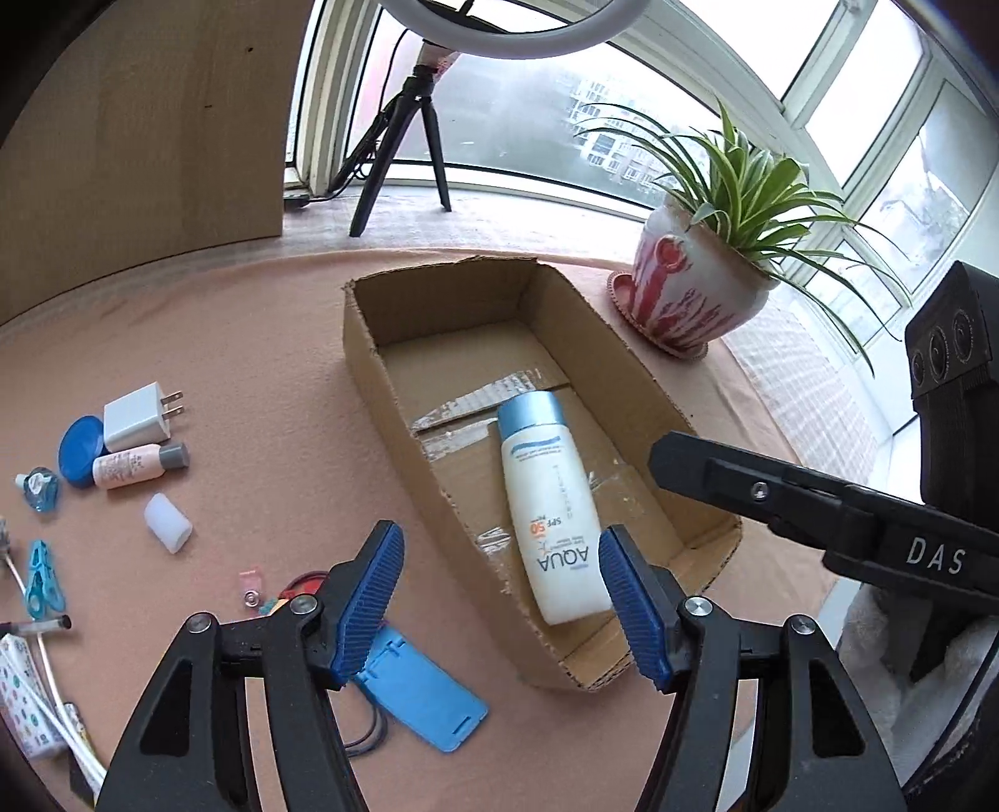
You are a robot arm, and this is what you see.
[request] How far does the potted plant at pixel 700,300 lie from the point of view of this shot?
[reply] The depth is 32.0 centimeters.
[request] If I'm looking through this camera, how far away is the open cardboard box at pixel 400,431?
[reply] It's roughly 18.4 centimeters from the lens.
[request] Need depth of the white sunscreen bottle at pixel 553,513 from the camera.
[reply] Approximately 20.1 centimeters.
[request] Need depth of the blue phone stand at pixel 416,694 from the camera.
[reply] Close to 15.4 centimeters.
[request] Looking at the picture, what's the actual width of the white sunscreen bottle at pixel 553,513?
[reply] The white sunscreen bottle at pixel 553,513: about 4.9 centimeters.
